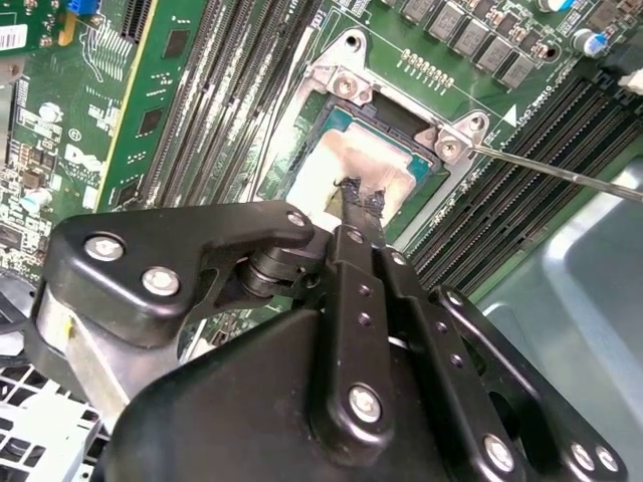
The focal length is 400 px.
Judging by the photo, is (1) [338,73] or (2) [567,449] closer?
(2) [567,449]

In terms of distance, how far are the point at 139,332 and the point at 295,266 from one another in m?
0.051

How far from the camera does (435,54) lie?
140 mm

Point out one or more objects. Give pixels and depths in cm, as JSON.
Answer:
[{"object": "cpu", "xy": [337, 166], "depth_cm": 15.8}]

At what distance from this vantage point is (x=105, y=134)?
0.165 m

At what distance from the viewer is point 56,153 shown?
17.1 centimetres

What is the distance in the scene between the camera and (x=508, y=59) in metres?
0.136

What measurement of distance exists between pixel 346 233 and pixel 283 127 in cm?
5.9

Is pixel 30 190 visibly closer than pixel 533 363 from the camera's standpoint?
No

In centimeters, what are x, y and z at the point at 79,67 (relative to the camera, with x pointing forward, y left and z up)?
(15.0, 9.1, 6.5)

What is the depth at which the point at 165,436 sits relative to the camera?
0.163 ft

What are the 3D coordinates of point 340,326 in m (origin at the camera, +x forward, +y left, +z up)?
(0.076, -0.004, -0.017)

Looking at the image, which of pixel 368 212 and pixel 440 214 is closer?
pixel 368 212

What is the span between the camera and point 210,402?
57 millimetres

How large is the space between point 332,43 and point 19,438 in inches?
10.17

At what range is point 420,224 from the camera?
0.582 feet

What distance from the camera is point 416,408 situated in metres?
0.076

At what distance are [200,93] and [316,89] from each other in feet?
0.144
